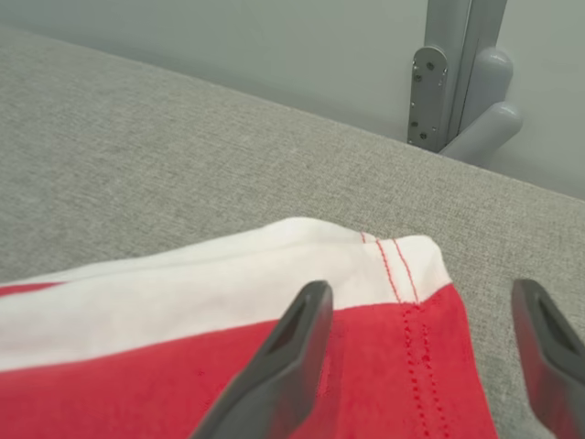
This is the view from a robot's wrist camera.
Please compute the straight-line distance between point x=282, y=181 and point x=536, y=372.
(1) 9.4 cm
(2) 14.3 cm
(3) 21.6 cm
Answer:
2
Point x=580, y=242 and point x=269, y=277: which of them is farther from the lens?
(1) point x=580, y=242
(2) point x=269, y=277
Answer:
1
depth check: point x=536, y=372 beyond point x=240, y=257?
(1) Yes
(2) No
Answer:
2
